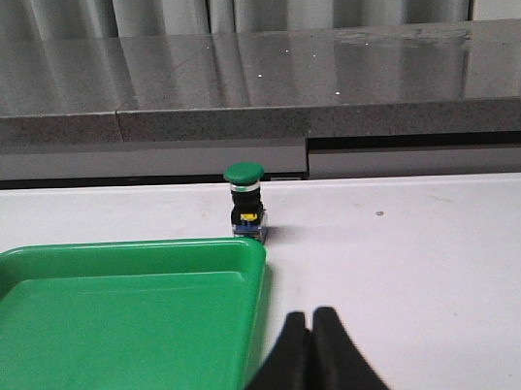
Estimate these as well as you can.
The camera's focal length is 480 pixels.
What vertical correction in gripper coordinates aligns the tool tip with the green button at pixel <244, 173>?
down 1.9 in
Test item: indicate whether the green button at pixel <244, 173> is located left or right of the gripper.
left
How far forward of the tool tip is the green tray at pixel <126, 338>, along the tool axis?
8.5 in
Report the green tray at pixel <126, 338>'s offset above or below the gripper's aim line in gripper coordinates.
down 5.8 in
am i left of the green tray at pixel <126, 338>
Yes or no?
no
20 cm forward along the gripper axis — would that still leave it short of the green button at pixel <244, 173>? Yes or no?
yes
